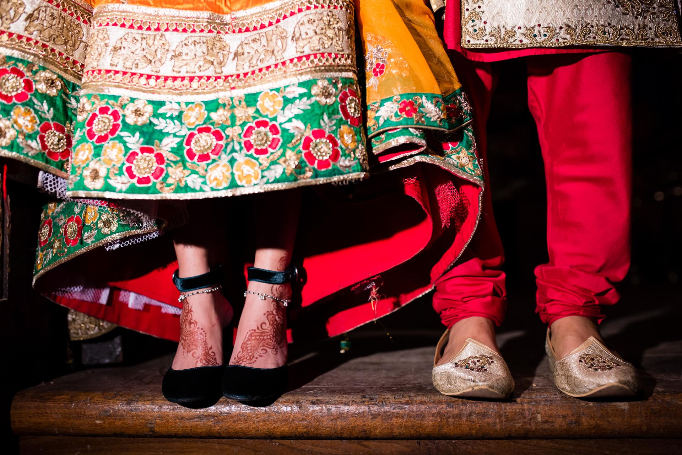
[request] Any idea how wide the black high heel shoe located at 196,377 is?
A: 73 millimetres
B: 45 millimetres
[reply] A
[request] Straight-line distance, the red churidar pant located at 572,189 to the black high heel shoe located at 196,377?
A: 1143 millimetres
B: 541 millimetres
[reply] B
